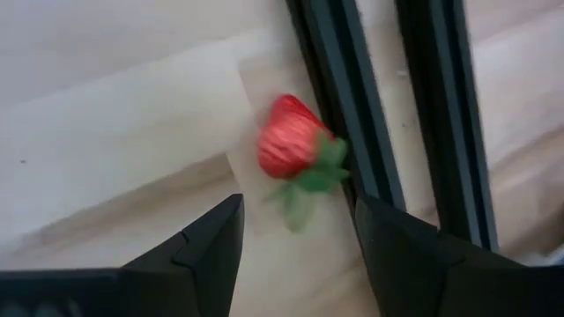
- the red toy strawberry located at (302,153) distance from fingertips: 2.3 centimeters
